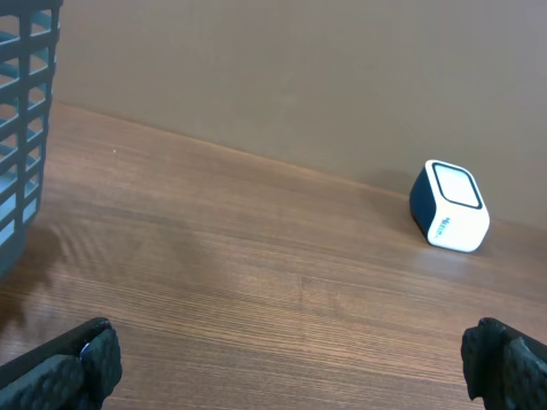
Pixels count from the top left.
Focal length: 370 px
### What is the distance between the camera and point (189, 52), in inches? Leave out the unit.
21.7

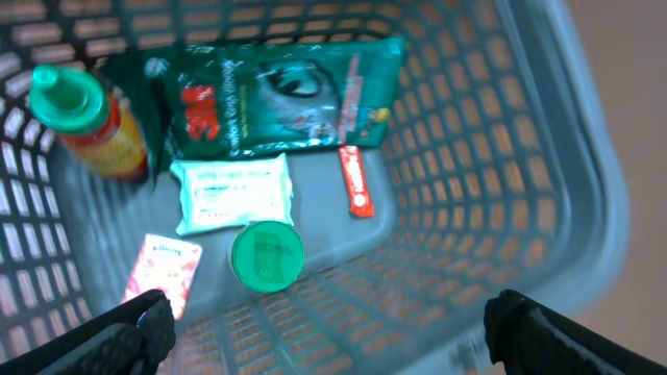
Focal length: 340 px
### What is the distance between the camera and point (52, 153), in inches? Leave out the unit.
12.4

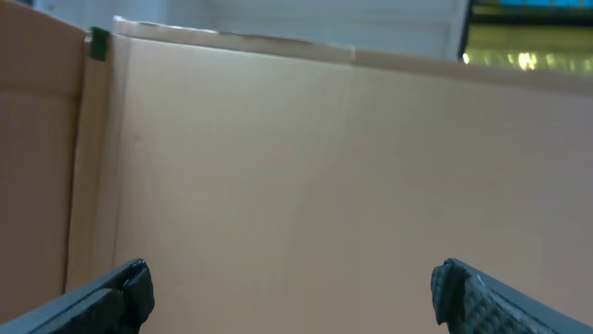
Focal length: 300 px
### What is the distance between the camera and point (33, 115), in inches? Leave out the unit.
20.7

